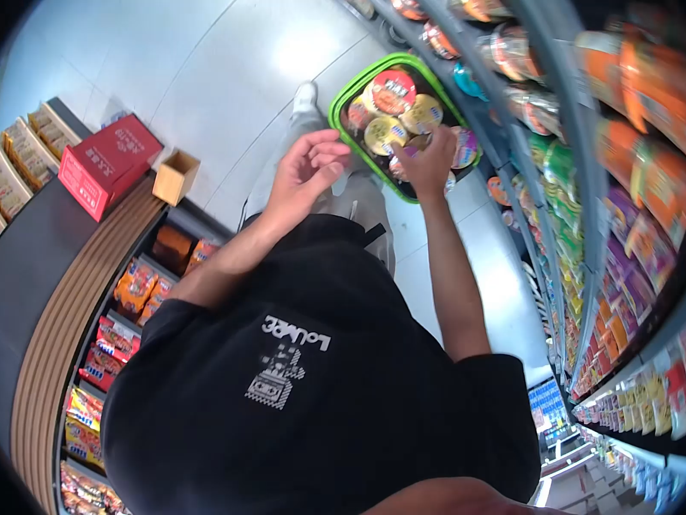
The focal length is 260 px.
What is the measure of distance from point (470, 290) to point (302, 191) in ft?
1.084

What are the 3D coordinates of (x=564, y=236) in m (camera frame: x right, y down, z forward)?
(0.644, -0.057, 0.560)

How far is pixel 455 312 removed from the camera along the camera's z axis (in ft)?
1.341

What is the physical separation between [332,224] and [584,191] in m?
0.506

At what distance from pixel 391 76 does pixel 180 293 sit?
0.806m

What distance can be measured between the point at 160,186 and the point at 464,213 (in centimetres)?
189.5

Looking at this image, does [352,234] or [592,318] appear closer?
[352,234]

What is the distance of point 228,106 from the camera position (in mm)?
1102

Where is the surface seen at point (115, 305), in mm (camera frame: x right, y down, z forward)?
(-1146, 244, 930)

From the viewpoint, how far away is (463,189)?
149.8cm

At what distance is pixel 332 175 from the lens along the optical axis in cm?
29.0

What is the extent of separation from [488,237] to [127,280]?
2286 millimetres

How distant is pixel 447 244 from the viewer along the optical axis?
1.441 feet

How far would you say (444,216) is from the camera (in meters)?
0.454

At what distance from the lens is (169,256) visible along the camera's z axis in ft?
4.573

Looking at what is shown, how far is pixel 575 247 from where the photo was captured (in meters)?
0.515

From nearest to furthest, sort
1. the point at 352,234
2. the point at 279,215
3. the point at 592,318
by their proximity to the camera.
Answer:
1. the point at 279,215
2. the point at 352,234
3. the point at 592,318

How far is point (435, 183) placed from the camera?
0.451m

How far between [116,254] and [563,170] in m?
1.646

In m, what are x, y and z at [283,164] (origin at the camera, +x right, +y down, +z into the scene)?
(-0.075, -0.115, 0.307)

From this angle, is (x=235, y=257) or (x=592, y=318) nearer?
(x=235, y=257)

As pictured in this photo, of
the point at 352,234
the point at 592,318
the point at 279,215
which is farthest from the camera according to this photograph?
the point at 592,318
